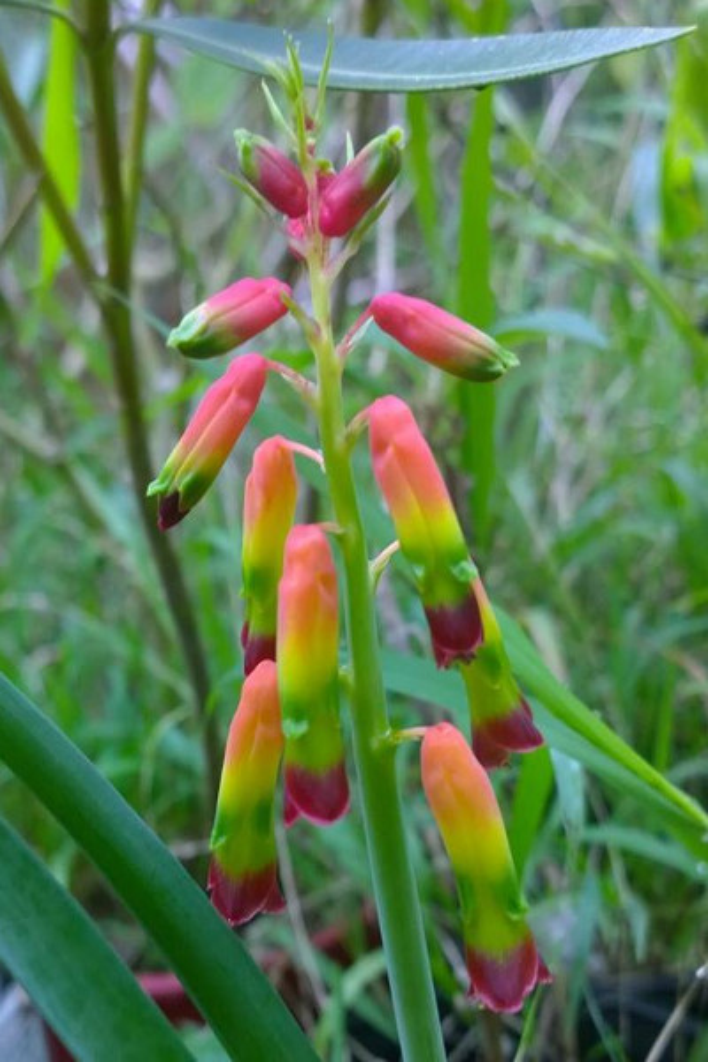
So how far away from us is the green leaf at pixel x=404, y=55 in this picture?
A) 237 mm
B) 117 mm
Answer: A
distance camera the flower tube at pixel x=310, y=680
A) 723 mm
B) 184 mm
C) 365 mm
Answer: B
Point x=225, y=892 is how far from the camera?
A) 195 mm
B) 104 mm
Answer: A
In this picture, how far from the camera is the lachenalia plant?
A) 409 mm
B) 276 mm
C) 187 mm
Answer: C
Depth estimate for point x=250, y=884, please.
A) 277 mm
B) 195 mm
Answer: B
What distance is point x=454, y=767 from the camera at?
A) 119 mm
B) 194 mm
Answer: B
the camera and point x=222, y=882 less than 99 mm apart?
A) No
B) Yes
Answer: A
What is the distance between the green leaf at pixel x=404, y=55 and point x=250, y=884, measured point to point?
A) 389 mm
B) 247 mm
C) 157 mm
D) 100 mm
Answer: D
